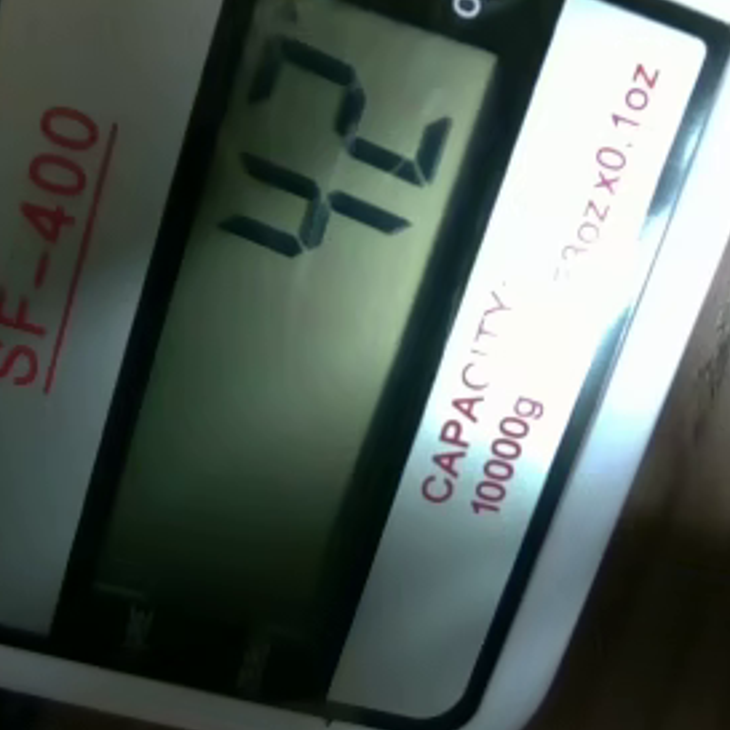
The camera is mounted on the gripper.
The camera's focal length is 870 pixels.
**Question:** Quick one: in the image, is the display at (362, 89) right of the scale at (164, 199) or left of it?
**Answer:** right

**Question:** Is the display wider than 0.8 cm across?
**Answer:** yes

